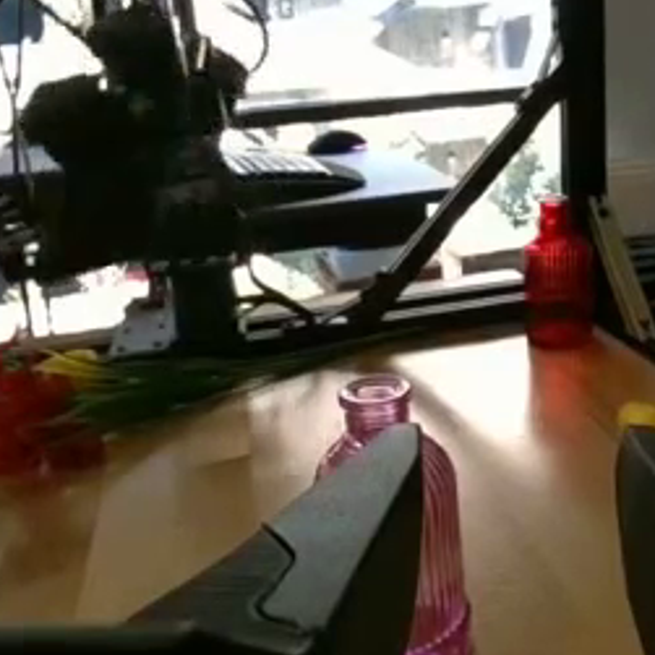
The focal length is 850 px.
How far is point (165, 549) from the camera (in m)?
0.48
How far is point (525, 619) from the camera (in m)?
0.40
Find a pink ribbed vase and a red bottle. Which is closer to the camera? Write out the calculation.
Pink ribbed vase: pixel (450, 601), depth ≈ 36.6 cm
Red bottle: pixel (559, 249), depth ≈ 75.7 cm
Depths: 36.6 < 75.7
Closer to the camera: pink ribbed vase
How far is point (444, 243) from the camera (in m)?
0.84
